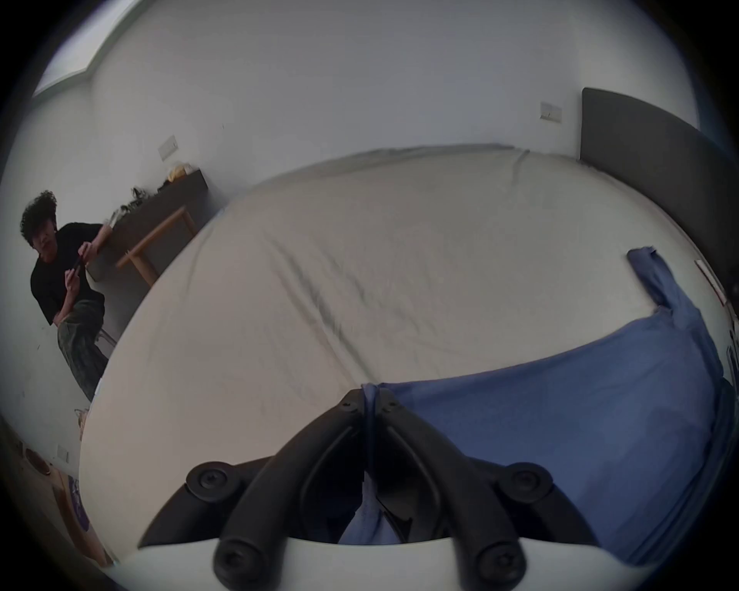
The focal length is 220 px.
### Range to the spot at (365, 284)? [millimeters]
266 millimeters.

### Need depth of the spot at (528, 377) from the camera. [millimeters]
Around 146 millimeters.

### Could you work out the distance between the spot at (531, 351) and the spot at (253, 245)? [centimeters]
Approximately 49.9 centimeters.

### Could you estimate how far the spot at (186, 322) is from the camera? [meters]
Roughly 0.288 meters.

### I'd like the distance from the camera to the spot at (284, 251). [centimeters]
Depth: 36.7 centimeters.

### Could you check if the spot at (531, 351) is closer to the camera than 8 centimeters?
Nope

